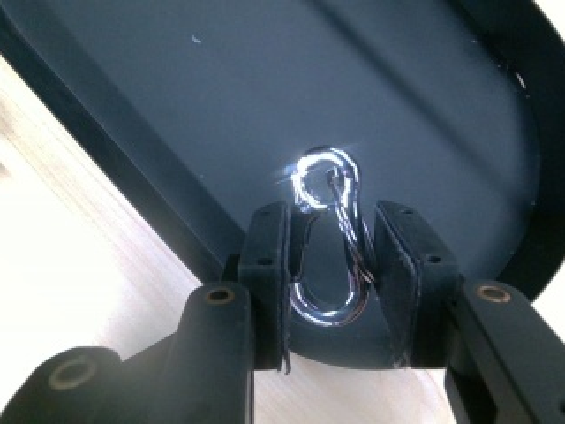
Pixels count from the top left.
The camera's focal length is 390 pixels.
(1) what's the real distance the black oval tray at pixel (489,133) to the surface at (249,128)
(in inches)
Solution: 4.0 inches
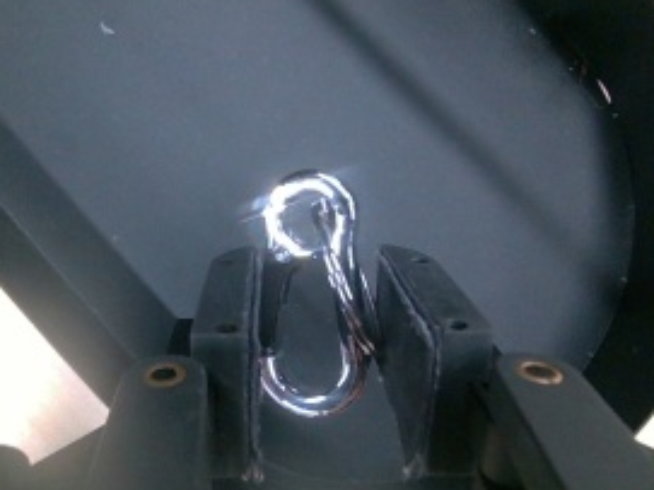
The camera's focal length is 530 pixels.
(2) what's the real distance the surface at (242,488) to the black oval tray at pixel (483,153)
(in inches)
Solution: 4.3 inches
